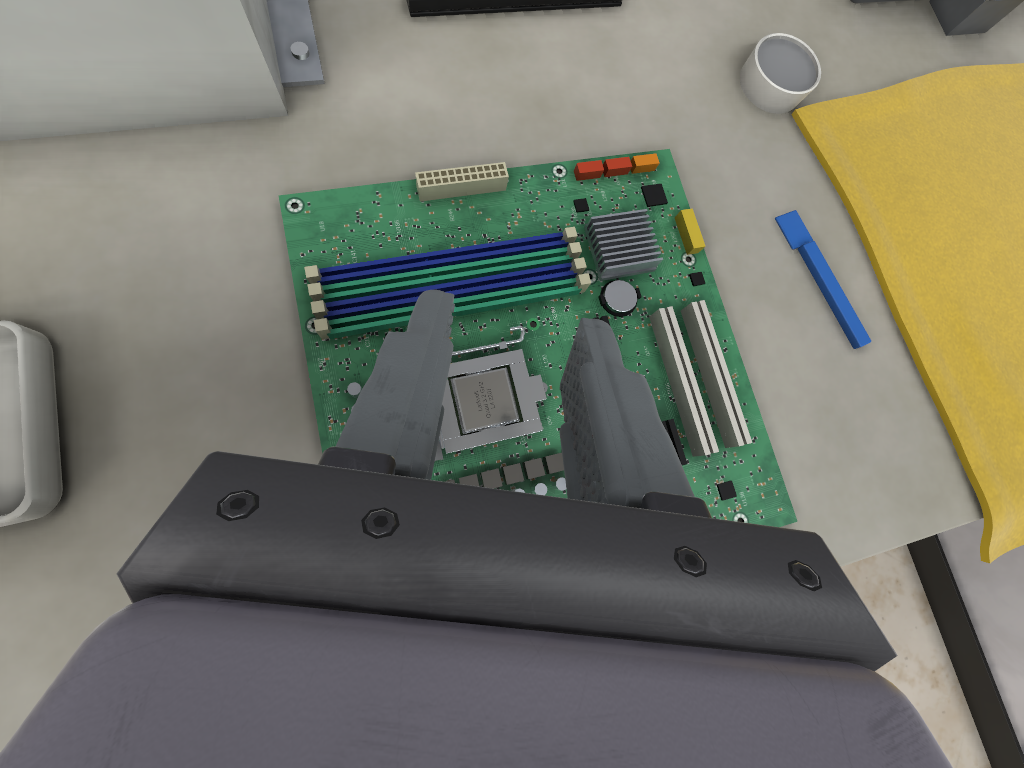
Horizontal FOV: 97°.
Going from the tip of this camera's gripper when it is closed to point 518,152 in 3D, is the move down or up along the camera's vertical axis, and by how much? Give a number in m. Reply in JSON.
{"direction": "up", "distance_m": 0.132}

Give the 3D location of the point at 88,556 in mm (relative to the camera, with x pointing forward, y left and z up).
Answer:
(209, 193, -79)

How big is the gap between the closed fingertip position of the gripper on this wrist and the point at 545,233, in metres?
0.145

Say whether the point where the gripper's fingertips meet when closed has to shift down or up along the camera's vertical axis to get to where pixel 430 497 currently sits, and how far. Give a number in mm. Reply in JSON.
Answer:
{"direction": "down", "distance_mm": 30}

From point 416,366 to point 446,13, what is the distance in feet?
1.013

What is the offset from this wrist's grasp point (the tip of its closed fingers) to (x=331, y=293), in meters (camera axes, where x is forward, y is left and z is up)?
(0.087, 0.094, 0.033)

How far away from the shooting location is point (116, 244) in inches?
9.44

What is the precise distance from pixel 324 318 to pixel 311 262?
41 mm

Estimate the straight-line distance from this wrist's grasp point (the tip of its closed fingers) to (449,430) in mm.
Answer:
96

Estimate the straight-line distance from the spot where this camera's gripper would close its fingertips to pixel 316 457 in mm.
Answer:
137

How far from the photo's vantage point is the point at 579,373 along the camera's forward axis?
0.135 m

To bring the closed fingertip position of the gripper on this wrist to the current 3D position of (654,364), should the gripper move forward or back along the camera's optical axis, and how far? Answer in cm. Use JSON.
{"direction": "forward", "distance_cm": 11.4}

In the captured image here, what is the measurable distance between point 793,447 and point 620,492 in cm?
23.7

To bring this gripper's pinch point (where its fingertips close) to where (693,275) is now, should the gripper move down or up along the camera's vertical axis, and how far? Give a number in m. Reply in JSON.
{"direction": "up", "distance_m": 0.053}

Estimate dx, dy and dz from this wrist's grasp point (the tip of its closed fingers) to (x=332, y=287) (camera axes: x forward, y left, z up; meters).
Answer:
(0.088, 0.094, 0.037)

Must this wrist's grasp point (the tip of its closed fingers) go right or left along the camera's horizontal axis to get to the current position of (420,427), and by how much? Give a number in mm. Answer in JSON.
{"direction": "left", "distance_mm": 18}

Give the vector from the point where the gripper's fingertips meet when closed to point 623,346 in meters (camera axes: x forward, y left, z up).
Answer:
(0.113, -0.065, 0.008)

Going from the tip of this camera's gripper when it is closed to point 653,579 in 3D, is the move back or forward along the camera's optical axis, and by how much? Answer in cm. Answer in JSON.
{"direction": "back", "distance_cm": 9.2}

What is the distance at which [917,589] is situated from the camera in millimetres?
1147

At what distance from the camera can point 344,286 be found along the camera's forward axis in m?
0.242
